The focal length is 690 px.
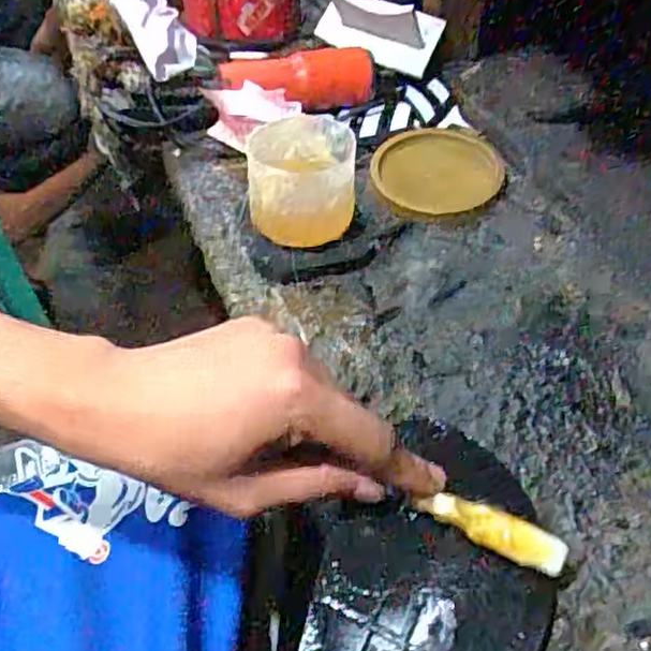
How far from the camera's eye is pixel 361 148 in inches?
20.88

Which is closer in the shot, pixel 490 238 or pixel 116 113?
pixel 490 238

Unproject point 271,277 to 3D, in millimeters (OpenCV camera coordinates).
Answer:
(-35, -31, 448)

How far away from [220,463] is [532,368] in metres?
0.197

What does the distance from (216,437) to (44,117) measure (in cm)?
74.2

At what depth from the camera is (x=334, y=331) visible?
0.418m

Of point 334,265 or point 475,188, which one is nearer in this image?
point 334,265

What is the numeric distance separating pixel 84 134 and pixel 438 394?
2.318 feet

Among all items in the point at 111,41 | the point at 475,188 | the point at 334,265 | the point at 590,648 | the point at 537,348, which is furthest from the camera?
the point at 111,41

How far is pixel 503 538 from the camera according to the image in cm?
29.9

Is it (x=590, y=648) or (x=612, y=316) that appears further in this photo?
(x=612, y=316)

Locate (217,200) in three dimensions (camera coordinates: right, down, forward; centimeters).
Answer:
(-8.1, -9.3, 51.5)

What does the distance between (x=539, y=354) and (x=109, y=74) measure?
41.0cm

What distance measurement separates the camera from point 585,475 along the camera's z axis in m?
0.347

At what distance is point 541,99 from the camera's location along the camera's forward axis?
0.525 m

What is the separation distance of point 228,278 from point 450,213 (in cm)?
16.1

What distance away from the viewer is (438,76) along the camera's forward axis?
55.9 centimetres

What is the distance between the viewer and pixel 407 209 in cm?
48.9

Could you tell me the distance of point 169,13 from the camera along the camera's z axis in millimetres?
535

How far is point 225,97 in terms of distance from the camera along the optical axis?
51.7 cm

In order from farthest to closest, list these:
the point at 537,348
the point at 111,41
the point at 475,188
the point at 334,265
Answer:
the point at 111,41, the point at 475,188, the point at 334,265, the point at 537,348

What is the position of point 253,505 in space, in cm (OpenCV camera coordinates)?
(-3.1, 7.7, 29.4)

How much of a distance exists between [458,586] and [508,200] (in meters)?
0.286
